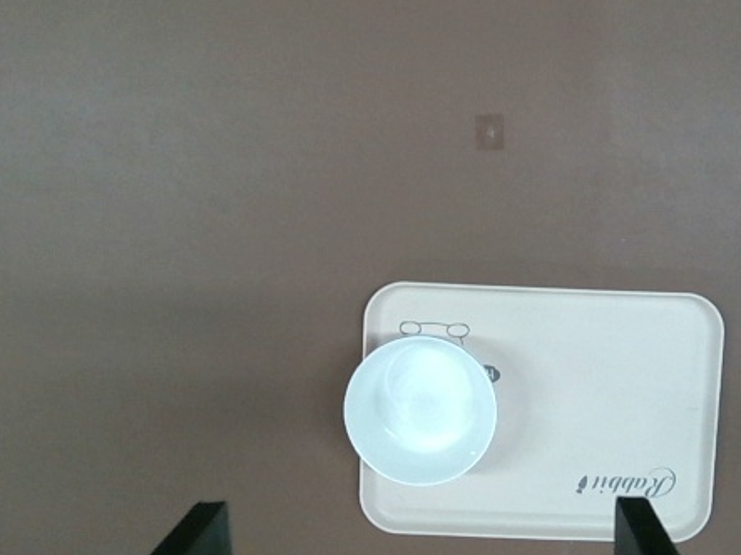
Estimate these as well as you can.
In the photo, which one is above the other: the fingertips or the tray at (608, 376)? The tray at (608, 376).
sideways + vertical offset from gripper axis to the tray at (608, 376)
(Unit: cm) 13.2 cm to the right and 6.8 cm down.
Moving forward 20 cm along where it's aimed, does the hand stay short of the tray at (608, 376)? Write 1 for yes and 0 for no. 1
